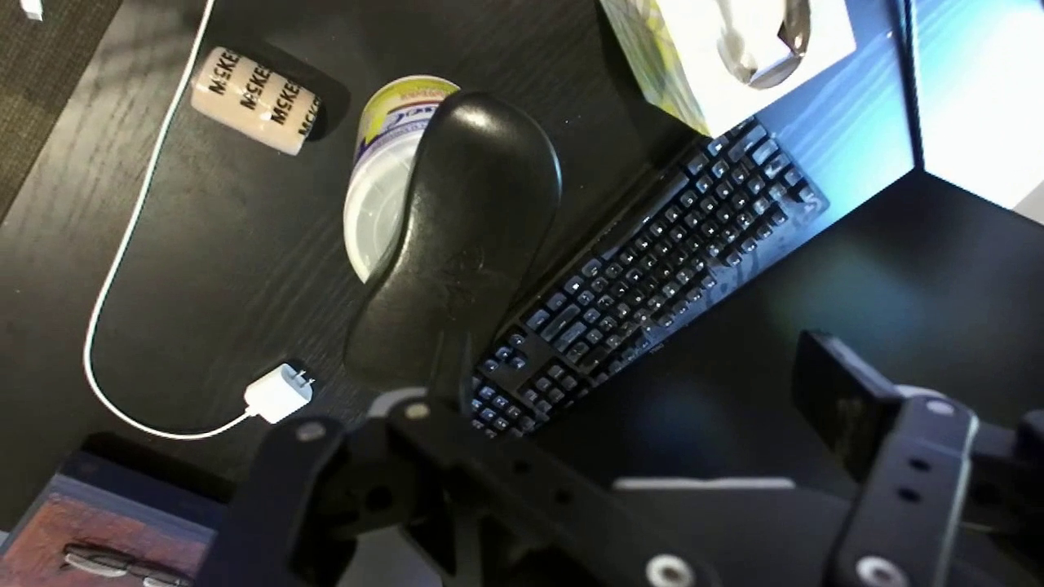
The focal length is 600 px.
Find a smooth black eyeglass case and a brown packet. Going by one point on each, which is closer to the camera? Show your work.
Smooth black eyeglass case: pixel (465, 244), depth ~ 28.3 cm
Brown packet: pixel (257, 101), depth ~ 42.8 cm
Depths: 28.3 < 42.8
Answer: smooth black eyeglass case
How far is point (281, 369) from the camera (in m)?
0.577
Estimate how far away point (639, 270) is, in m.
0.579
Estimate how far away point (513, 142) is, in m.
0.269
